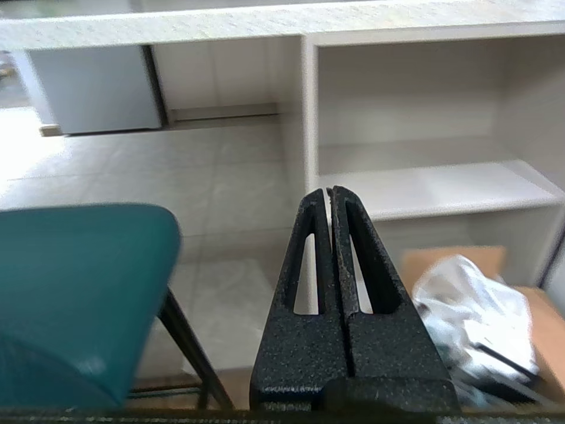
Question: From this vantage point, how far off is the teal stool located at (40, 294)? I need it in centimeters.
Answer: 42.0 centimeters

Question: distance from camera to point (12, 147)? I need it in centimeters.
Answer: 228.4 centimeters

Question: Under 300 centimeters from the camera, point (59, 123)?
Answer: yes

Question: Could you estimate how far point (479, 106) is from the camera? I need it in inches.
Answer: 38.6 inches

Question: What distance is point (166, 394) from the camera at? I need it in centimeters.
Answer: 84.9 centimeters

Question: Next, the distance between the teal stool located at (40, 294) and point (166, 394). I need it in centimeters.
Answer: 53.1 centimeters

